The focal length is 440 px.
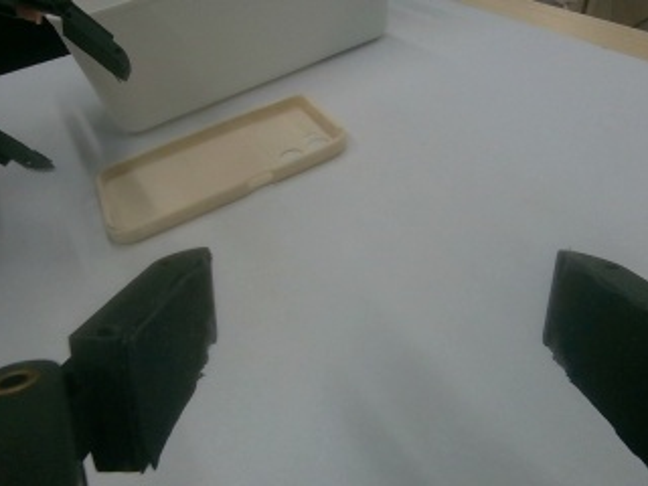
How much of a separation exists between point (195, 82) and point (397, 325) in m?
0.256

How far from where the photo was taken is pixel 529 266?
22.0 cm

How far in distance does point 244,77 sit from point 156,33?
0.076 meters

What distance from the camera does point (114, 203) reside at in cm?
29.7

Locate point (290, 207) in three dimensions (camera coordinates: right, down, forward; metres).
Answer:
(-0.020, -0.022, 0.273)

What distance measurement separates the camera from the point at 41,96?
16.56 inches

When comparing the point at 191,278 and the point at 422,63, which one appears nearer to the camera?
the point at 191,278

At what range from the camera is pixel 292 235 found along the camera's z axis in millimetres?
257

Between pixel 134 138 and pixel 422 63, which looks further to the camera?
pixel 422 63

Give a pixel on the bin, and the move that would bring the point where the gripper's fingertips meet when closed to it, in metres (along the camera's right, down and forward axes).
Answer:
(223, 51), offset (-0.090, -0.158, 0.232)

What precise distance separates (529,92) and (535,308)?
19.8 centimetres

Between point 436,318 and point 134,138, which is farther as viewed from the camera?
point 134,138

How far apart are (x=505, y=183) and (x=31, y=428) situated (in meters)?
0.262

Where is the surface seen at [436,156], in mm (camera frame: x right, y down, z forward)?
(74, -57, 288)

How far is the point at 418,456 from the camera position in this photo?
0.168 metres

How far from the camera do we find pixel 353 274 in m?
0.232

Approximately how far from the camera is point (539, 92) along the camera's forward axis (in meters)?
0.324

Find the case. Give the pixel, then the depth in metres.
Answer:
(219,160), 0.313 metres

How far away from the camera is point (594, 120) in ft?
0.960
